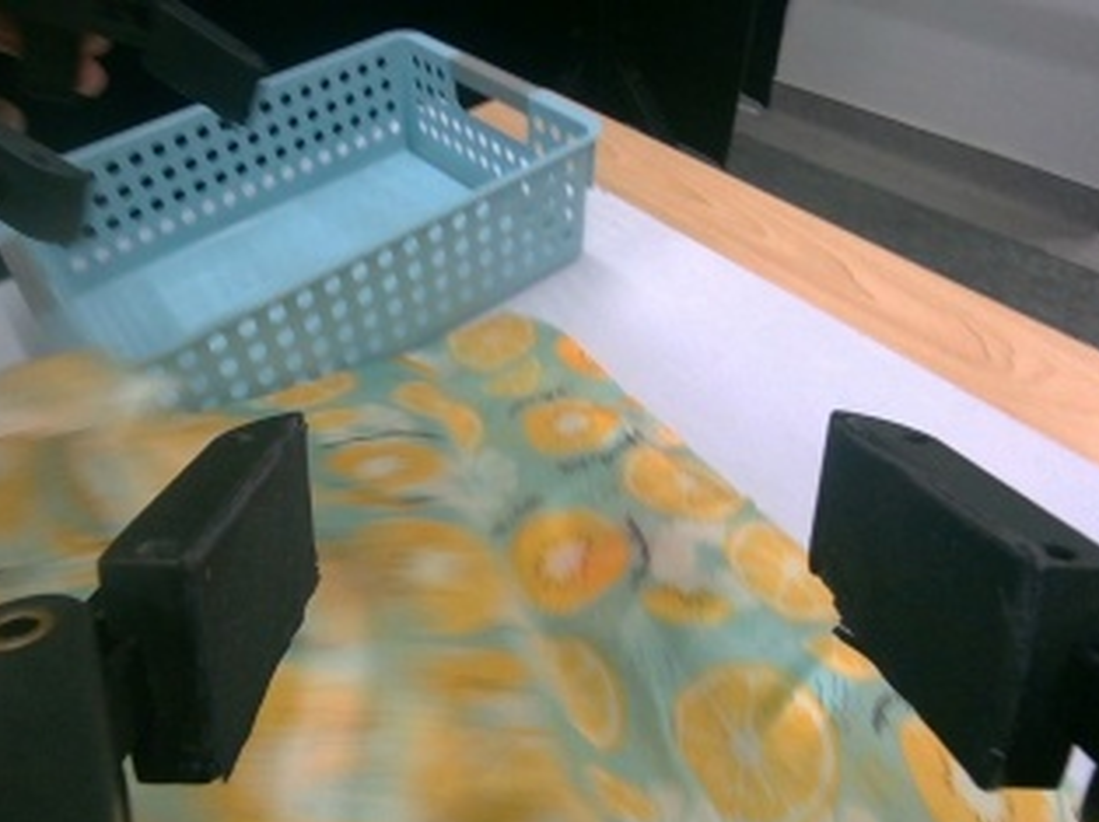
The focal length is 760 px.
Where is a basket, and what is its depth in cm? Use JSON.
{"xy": [313, 232], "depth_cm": 50.3}
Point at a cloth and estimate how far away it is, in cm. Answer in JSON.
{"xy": [572, 673], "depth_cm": 26.1}
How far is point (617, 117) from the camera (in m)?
1.48
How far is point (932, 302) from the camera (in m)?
0.44
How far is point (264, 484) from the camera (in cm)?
8.3
